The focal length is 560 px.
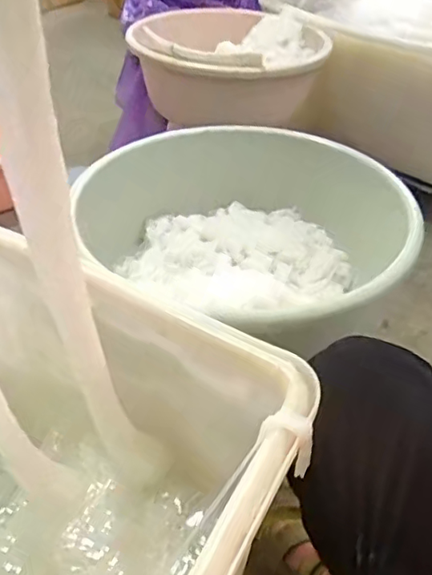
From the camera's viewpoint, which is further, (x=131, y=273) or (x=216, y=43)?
(x=216, y=43)

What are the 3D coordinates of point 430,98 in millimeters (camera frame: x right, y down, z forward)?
(491, -432, 1286)

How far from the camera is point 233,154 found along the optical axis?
1298 mm

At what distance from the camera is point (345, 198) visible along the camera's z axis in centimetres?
132.5

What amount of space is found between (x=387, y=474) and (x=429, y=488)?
36 mm

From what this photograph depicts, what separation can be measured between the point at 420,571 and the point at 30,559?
1.263ft

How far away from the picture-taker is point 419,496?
0.452 m

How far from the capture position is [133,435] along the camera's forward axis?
0.618 m

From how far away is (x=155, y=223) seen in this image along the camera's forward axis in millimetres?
930

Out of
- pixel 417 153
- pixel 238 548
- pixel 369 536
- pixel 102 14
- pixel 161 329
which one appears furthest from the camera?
pixel 102 14

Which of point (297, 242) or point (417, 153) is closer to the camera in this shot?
point (297, 242)

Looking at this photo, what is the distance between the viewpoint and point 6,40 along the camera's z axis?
0.303 metres

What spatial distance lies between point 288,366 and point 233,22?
115.1cm

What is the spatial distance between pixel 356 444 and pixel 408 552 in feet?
0.312

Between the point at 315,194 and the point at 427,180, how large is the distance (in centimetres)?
35.4

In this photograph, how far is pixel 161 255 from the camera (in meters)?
0.873

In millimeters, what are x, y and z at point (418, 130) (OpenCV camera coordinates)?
(495, -383, 1367)

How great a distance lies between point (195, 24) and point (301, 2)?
40.3cm

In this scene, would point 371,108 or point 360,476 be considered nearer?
point 360,476

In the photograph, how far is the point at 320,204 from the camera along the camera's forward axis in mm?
1376

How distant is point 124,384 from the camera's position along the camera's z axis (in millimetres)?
636

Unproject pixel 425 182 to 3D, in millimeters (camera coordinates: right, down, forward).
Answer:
(562, -281, 1492)

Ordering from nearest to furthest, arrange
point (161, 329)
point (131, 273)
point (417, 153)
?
point (161, 329)
point (131, 273)
point (417, 153)
